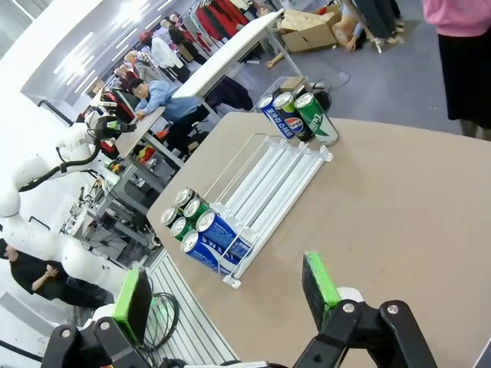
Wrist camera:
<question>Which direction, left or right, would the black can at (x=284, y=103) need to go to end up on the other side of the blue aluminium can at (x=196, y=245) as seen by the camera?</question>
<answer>left</answer>
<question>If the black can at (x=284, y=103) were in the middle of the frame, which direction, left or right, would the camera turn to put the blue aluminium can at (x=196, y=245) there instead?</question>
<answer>left</answer>
